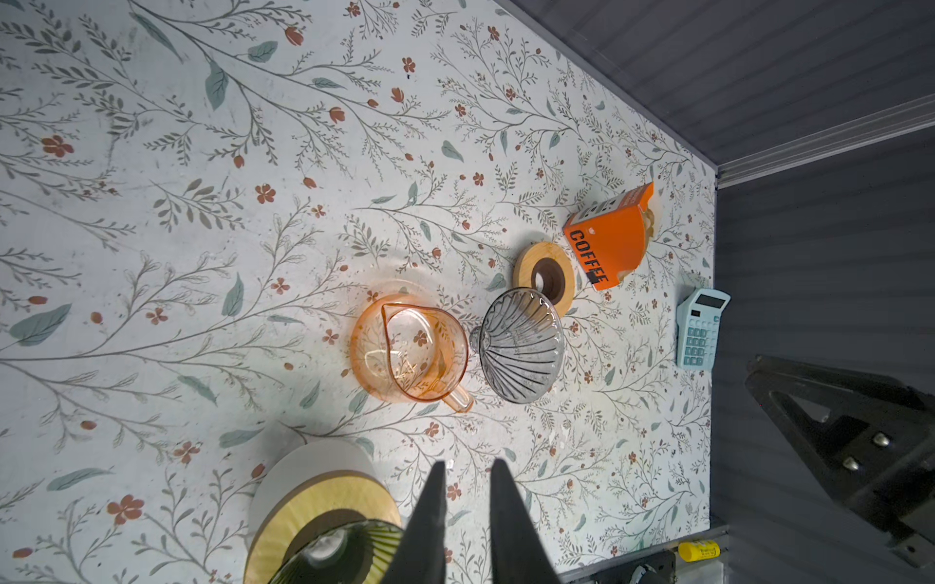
(1) To keep the orange box at <608, 232> in view, which half of the photo should you cover, the left or right?
Solution: left
(2) Pulling the orange box at <608, 232> to centre it in the picture: is the trailing edge its right or left side?
Solution: right
